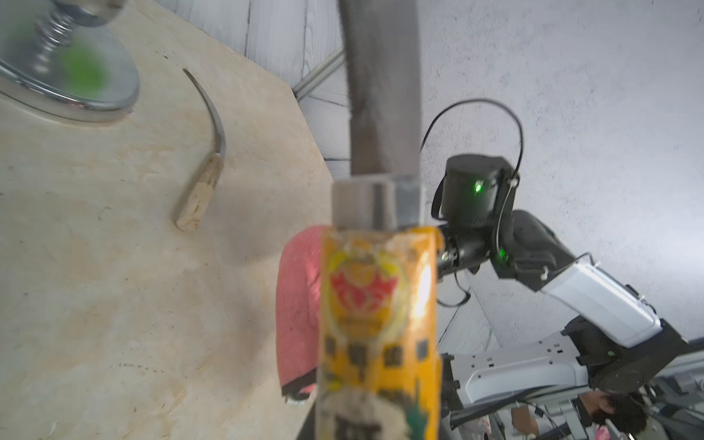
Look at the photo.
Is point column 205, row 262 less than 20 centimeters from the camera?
No.
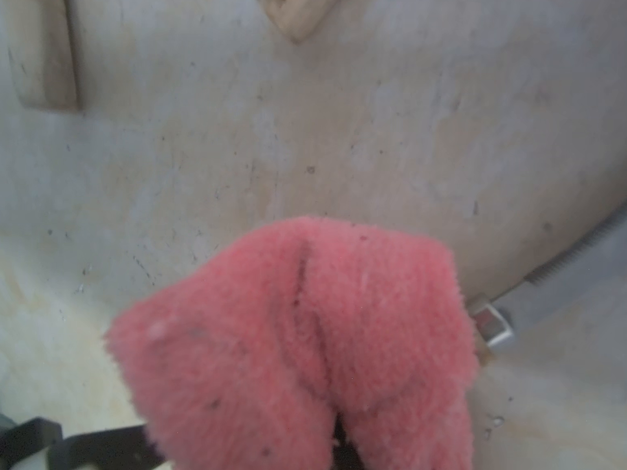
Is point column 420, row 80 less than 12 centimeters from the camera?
Yes.
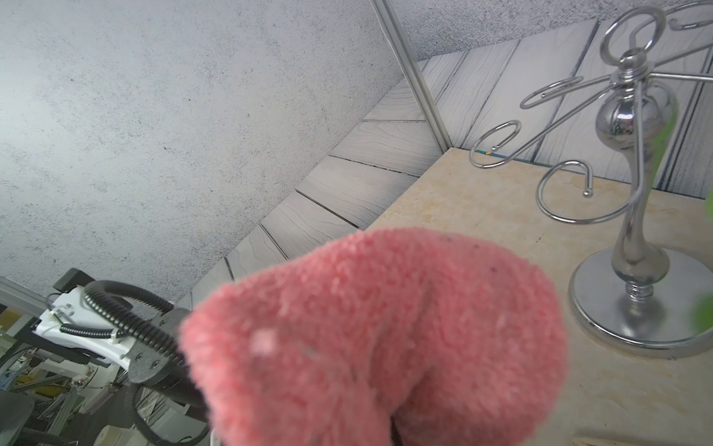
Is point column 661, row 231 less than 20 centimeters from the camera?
No.
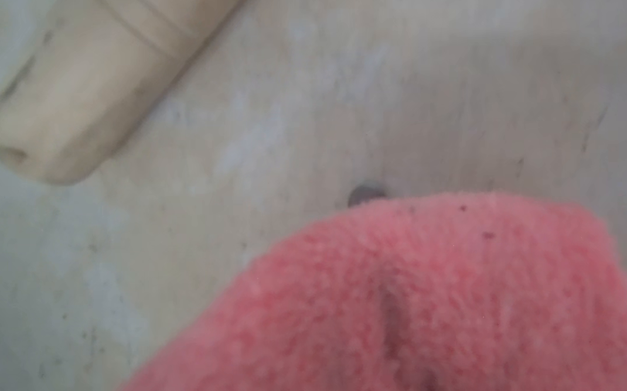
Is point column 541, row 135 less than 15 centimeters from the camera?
Yes.
